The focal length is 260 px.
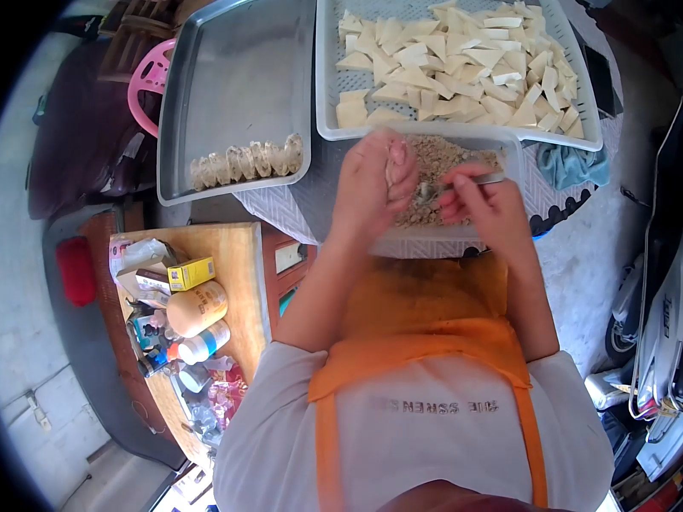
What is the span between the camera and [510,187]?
21.3cm

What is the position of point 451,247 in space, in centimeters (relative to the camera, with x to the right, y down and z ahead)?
(16.8, -1.5, 37.9)

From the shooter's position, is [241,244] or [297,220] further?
[241,244]

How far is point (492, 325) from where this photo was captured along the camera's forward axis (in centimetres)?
28.1

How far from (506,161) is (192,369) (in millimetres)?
921

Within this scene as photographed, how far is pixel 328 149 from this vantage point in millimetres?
385

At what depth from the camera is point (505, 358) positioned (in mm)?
217

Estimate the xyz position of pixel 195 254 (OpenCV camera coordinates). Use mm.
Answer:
(-417, -8, 662)

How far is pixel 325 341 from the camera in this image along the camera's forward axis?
1.026 ft

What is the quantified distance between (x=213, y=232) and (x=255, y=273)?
0.15 m

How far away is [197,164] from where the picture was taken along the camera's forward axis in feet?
1.31

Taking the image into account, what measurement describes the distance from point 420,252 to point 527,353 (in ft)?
0.72

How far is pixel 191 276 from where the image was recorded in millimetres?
538

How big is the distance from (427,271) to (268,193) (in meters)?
0.29

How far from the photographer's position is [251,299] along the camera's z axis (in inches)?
24.82

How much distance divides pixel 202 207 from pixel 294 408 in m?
1.38

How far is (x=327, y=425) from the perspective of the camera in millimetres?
180

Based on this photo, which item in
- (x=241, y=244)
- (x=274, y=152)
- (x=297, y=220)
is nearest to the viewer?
(x=274, y=152)

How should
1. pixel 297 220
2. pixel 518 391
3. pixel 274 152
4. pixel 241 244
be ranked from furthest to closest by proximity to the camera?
pixel 241 244 → pixel 297 220 → pixel 274 152 → pixel 518 391

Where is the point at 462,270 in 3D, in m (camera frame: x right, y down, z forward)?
(0.200, 0.023, 0.401)

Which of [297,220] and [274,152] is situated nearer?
[274,152]

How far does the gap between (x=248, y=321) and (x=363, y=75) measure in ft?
2.00

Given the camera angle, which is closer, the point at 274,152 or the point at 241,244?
the point at 274,152
